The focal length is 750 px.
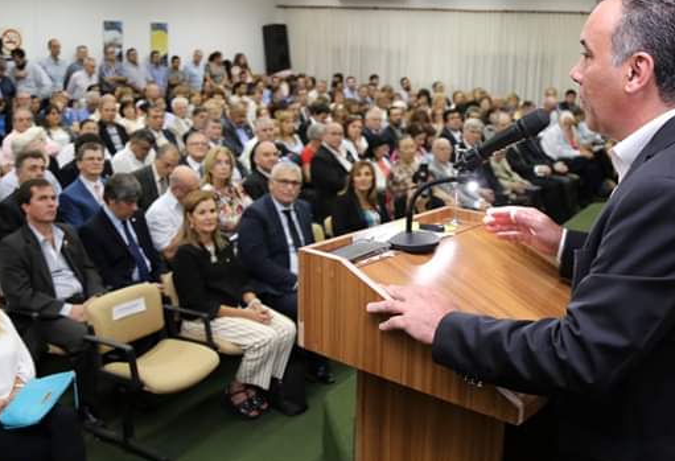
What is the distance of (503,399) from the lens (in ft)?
4.60

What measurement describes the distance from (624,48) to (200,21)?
16.4 metres

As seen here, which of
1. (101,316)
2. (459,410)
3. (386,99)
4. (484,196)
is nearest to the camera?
(459,410)

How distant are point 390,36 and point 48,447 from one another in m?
15.7

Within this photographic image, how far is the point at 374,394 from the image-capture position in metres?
1.85

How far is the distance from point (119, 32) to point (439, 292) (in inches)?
573

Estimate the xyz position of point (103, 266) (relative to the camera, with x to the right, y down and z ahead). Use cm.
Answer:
(-136, 21, 450)

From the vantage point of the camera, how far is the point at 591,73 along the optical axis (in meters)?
1.19

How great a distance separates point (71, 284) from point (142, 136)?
274 cm

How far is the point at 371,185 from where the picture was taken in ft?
18.4

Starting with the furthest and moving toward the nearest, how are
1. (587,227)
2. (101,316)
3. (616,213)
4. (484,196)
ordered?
1. (587,227)
2. (484,196)
3. (101,316)
4. (616,213)

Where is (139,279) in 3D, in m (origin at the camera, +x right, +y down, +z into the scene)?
(-1.18, 0.29, 4.60)

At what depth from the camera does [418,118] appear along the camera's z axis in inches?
355

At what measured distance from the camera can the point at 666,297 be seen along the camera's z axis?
106 cm

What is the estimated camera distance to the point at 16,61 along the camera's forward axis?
39.5ft

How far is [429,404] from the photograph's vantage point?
1.76 m

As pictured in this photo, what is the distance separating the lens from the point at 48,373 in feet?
14.5

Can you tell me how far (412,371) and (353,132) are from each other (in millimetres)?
6849

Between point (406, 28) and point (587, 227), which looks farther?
point (406, 28)

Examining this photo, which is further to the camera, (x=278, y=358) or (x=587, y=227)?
(x=587, y=227)

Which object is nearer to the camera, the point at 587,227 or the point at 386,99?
the point at 587,227

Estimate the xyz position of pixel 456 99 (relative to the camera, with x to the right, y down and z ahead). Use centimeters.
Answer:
(208, -228, 1303)

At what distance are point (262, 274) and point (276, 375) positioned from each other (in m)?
0.66
